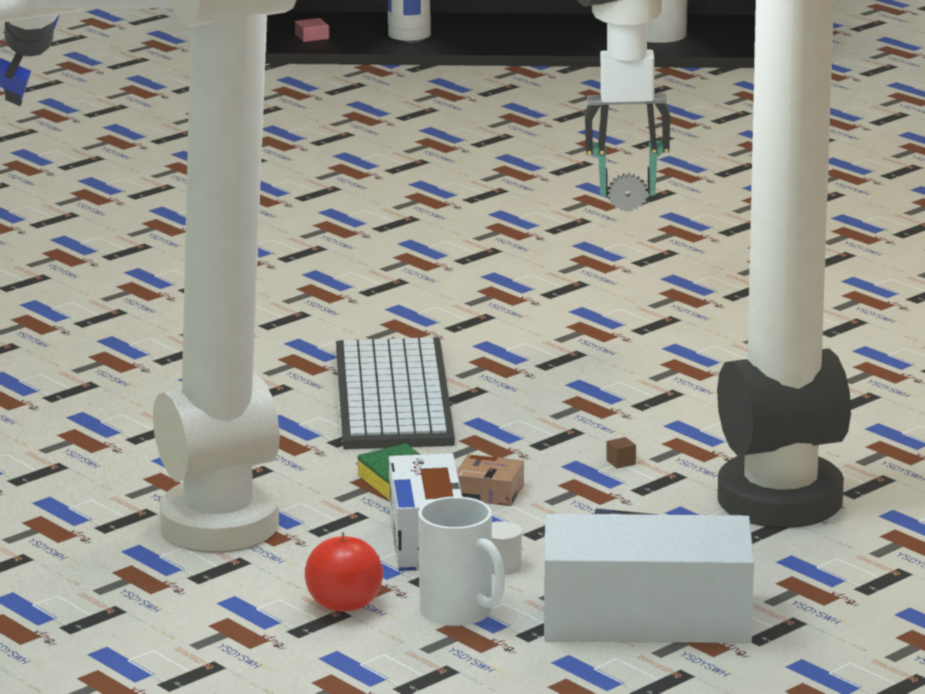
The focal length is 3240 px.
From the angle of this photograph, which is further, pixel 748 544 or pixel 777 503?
pixel 777 503

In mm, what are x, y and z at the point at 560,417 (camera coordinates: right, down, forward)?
(117, 84, 3839)

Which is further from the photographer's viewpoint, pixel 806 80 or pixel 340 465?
pixel 340 465

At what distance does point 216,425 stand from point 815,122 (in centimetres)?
71.4

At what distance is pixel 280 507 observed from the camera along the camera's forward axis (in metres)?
3.614

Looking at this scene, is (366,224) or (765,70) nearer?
(765,70)

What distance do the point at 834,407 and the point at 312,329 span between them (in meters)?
0.823

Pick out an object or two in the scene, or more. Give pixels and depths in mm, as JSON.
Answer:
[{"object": "mug", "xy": [458, 561], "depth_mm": 3323}, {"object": "box", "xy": [648, 578], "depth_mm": 3286}]

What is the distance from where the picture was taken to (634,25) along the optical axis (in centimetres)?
385.7

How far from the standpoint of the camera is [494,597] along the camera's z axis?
10.897ft

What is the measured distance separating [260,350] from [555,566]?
854 millimetres

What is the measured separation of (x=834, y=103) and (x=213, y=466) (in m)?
1.727

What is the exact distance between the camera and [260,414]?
349.1 centimetres

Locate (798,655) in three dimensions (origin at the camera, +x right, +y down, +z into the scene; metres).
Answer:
(0.341, 0.313, 3.287)

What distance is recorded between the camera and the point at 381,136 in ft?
15.707

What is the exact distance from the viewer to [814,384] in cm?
353.0

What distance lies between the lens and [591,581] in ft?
10.793

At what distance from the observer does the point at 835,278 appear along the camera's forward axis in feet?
13.933
